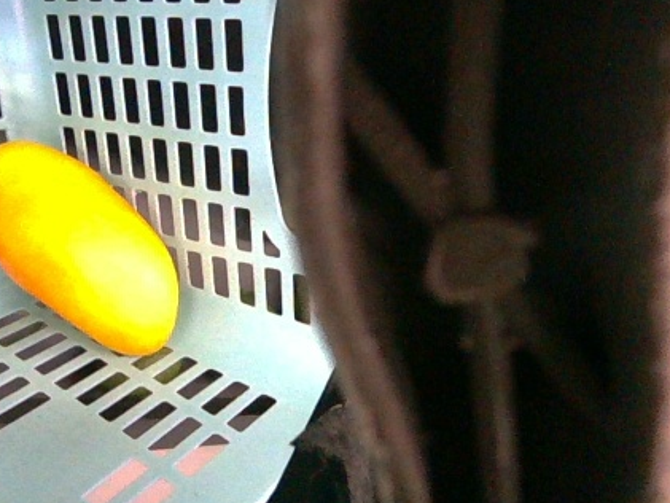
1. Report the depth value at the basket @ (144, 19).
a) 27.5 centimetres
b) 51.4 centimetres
a
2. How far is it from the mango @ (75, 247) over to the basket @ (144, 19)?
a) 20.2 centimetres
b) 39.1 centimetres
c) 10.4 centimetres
c
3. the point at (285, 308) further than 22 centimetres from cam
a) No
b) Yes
b
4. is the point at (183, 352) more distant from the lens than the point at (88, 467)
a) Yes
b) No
a
